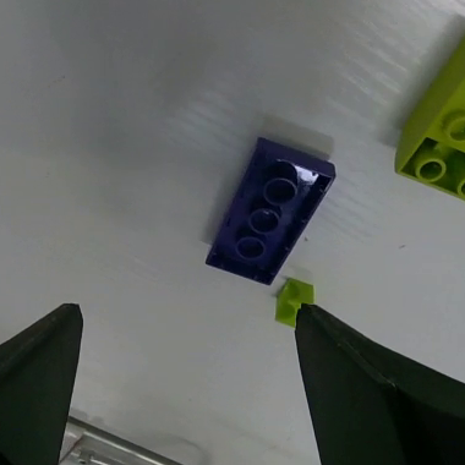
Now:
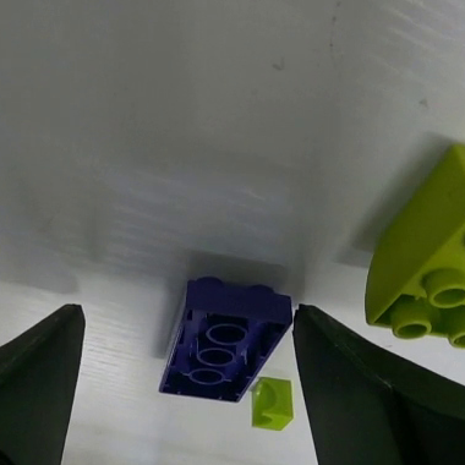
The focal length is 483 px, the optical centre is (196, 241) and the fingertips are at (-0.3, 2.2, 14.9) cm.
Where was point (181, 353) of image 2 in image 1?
[235, 214]
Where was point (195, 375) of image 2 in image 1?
[240, 245]
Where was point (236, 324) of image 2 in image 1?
[290, 180]
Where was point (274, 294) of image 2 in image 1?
[321, 161]
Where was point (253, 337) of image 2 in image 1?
[299, 200]
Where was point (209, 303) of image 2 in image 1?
[271, 153]
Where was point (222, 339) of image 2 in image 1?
[273, 198]
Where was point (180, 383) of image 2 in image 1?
[226, 254]
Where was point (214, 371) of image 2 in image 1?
[258, 241]
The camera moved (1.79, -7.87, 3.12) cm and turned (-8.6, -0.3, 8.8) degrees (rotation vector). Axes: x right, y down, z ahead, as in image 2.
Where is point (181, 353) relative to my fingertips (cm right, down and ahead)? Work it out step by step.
In image 1: (235, 214)
Lens distortion: small
With the camera's turn undone = (235, 214) rotated by (8.6, 0.3, -8.8) degrees = (228, 134)
Parallax in y = 134 - 353 = -219 px
Pixels from centre = 134 - 241 = -107 px
Depth = (focal length * move down - pixels from centre * move ahead) / parallax = (483 * (-7.87) - (-107) * 3.12) / (-219) = (-3801.21 - (-333.84)) / (-219) = -3467.37 / (-219) = 15.8 cm
Right of the camera = (x - centre x) * depth / focal length = (181 - 196) * 15.8 / 483 = -0.5 cm
Down from the camera = (y - centre y) * depth / focal length = (353 - 241) * 15.8 / 483 = 3.7 cm
From the fingertips = (right, down, depth) - fingertips = (-0.5, 3.7, 15.8) - (-0.3, 2.2, 14.9) = (-0.2, 1.5, 0.9) cm
Between the fingers? maybe
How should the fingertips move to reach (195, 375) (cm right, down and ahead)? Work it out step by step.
In image 1: (240, 245)
Lens distortion: small
With the camera's turn undone = (240, 245) rotated by (8.6, 0.3, -8.8) degrees = (238, 165)
Parallax in y = 165 - 375 = -210 px
Pixels from centre = 165 - 241 = -76 px
Depth = (focal length * move down - pixels from centre * move ahead) / parallax = (483 * (-7.87) - (-76) * 3.12) / (-210) = (-3801.21 - (-237.12)) / (-210) = -3564.09 / (-210) = 17.0 cm
Right of the camera = (x - centre x) * depth / focal length = (195 - 196) * 17.0 / 483 = 0.0 cm
Down from the camera = (y - centre y) * depth / focal length = (375 - 241) * 17.0 / 483 = 4.7 cm
From the fingertips = (right, down, depth) - fingertips = (0.0, 4.7, 17.0) - (-0.3, 2.2, 14.9) = (0.3, 2.5, 2.1) cm
Between the fingers? no
